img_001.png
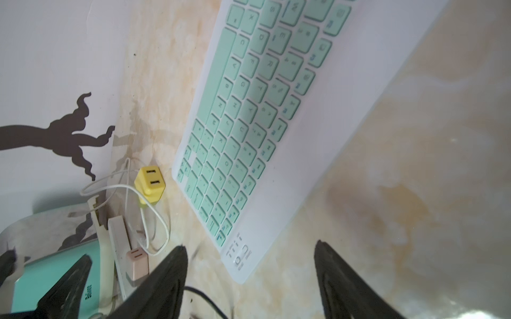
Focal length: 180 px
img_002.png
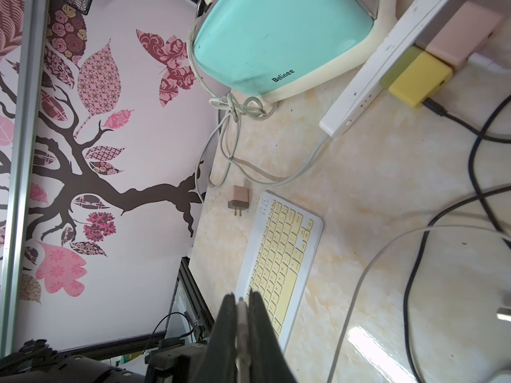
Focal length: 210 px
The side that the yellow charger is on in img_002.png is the right.
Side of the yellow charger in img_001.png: left.
